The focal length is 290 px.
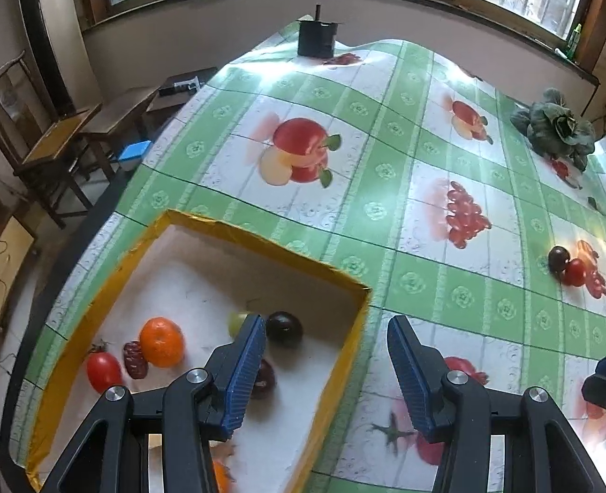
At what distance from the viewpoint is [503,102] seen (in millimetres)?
403

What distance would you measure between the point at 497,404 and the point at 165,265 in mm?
250

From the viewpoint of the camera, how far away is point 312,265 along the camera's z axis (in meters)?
0.196

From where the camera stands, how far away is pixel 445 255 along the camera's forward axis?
246mm

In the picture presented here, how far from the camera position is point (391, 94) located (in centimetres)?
33.8

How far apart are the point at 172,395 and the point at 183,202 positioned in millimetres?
228

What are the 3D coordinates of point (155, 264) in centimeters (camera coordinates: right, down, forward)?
(-13.3, 1.5, 23.5)

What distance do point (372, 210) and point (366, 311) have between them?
129 mm

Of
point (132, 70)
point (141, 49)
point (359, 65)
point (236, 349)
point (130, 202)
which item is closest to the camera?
point (236, 349)

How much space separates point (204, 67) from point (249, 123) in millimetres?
1289

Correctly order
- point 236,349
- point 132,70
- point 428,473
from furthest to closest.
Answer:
point 132,70, point 428,473, point 236,349

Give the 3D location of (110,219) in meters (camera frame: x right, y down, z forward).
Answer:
(-0.199, -0.029, 0.250)

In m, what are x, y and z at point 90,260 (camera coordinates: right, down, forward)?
(-0.207, 0.012, 0.225)

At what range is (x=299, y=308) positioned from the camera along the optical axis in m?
0.219

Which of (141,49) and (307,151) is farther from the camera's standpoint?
(141,49)

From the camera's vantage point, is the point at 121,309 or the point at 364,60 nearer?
the point at 121,309

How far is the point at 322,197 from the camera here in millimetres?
280

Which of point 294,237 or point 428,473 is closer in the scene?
point 428,473

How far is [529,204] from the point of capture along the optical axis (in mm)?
284

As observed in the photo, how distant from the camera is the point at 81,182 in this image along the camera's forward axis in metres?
1.414

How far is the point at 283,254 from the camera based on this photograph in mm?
202

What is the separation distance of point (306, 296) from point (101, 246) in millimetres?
206

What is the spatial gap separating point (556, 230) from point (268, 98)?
396 millimetres
